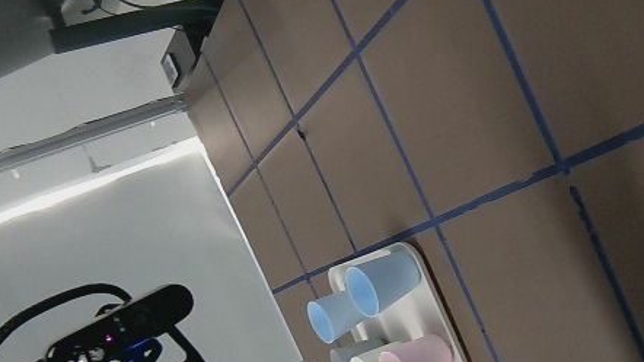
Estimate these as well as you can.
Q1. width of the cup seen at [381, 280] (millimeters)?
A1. Roughly 64 millimeters.

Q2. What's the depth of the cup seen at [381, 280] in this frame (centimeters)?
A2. Roughly 91.9 centimeters.

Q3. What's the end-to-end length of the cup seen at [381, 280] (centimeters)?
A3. Roughly 10.3 centimeters.

